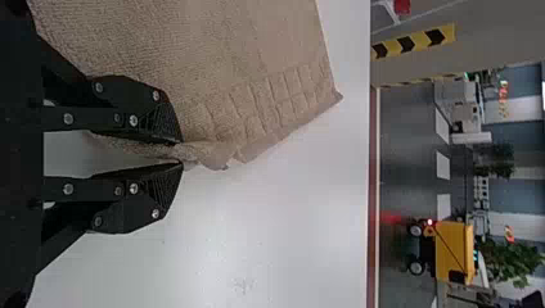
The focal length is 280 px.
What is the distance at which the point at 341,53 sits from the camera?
1.451 feet

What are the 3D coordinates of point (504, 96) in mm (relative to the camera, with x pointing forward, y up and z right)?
(9880, 2003, 8143)

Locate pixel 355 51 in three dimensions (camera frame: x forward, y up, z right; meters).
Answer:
(0.485, 0.176, 0.137)

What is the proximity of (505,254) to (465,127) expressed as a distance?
3.465 meters

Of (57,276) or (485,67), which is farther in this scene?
(485,67)

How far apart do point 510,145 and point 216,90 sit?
14.034 metres

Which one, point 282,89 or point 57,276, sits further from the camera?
point 282,89

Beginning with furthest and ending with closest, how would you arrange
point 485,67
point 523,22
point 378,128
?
point 378,128
point 485,67
point 523,22

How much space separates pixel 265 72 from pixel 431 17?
6.890 ft

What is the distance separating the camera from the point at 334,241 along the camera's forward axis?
1.332 feet

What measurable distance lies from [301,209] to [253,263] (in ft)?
0.311

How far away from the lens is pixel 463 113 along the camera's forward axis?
7322mm

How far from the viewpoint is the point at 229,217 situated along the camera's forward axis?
0.251m

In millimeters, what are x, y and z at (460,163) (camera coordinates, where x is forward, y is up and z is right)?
(9254, -363, 6153)

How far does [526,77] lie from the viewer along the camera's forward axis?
10.120 m

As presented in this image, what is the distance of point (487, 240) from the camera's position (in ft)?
25.255

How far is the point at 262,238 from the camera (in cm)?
28.5

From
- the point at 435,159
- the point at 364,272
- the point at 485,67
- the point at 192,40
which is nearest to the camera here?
the point at 192,40

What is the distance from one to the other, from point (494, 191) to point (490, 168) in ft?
3.401

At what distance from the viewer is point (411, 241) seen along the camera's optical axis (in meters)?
4.068

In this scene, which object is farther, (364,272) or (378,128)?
(378,128)

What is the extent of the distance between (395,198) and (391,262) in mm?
769

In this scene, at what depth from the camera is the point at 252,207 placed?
275 mm
